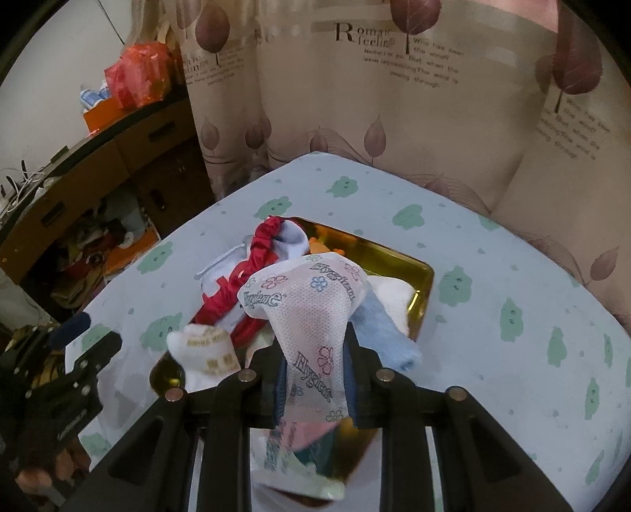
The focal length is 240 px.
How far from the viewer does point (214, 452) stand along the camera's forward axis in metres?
0.04

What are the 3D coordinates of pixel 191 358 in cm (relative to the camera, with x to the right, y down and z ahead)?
(-8.8, 6.5, 14.8)

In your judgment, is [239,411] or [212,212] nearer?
[239,411]

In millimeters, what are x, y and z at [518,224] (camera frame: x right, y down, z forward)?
(342, -71, 295)

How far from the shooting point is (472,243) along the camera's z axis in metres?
0.30

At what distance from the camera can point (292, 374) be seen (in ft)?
0.33

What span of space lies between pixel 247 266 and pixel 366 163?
1.225 feet

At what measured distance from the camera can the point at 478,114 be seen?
0.782 feet

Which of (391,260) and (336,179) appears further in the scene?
(336,179)

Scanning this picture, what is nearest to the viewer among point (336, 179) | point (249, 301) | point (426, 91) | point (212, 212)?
point (249, 301)

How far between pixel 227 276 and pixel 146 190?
696 mm

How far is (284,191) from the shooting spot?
40.0 centimetres

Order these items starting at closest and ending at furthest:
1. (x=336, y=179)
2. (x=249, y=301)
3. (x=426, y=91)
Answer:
1. (x=249, y=301)
2. (x=426, y=91)
3. (x=336, y=179)

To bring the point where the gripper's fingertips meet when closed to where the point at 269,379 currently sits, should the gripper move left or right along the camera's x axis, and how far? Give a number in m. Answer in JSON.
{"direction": "left", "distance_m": 0.017}

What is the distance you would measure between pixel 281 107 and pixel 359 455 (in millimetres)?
577

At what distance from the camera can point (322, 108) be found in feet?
1.40

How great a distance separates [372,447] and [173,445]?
7.03 inches

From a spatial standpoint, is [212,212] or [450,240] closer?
[450,240]

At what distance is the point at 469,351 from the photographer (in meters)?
0.21

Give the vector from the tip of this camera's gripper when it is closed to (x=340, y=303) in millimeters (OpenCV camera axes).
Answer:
(10, -20, -21)

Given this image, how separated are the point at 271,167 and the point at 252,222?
1.052 feet

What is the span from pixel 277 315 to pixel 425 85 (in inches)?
14.90

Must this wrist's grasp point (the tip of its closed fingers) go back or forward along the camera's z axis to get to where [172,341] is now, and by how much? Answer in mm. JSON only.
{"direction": "forward", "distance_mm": 28}

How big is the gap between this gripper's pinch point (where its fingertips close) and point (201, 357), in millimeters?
80

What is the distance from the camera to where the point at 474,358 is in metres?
0.20

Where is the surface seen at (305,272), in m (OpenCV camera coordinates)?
(-0.004, 0.003, 0.117)

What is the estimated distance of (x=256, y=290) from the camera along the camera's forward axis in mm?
121
